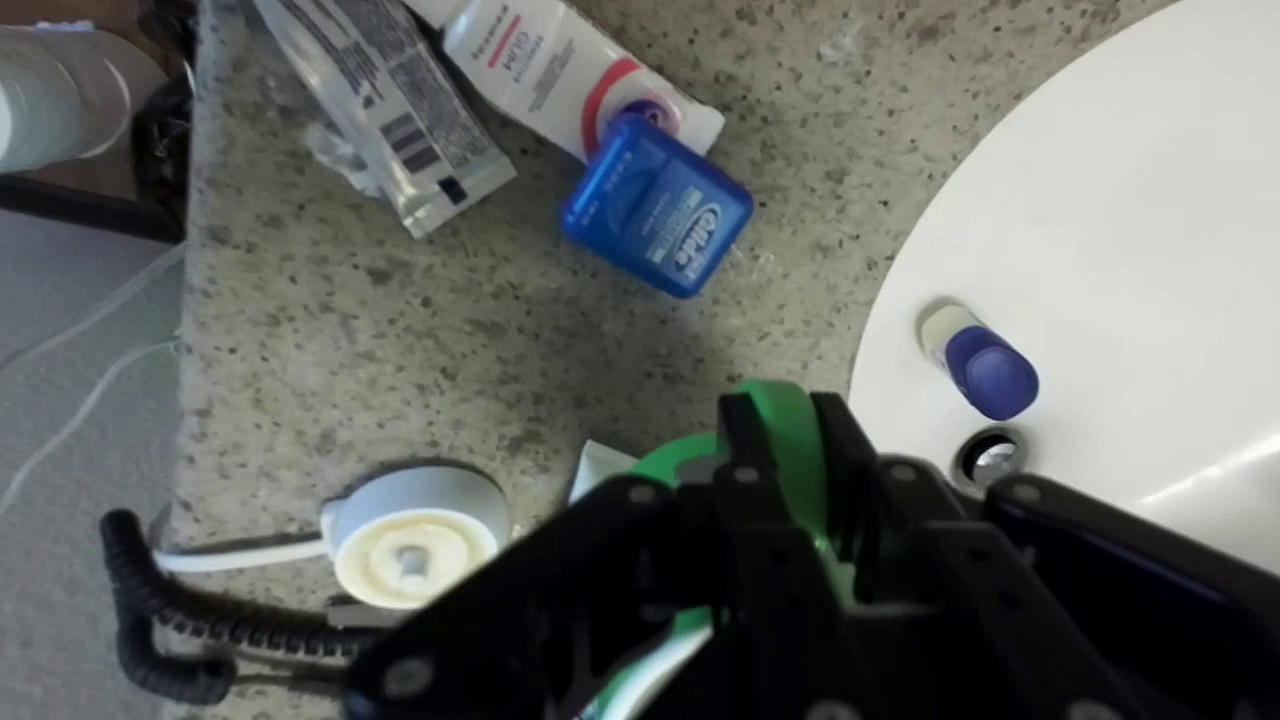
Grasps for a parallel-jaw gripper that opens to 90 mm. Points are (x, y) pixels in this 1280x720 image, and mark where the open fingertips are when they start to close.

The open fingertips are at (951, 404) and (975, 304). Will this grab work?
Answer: Yes

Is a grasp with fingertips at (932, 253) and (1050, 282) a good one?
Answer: No

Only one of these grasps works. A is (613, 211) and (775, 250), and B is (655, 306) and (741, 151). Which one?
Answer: B

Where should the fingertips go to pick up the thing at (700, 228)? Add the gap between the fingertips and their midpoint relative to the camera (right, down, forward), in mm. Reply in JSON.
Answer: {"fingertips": [[600, 288], [709, 116]], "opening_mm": 63, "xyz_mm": [2, -49, 229]}

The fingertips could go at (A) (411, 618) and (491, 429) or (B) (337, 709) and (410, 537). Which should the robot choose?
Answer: A

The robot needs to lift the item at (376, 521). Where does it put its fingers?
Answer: [[325, 580], [527, 464]]

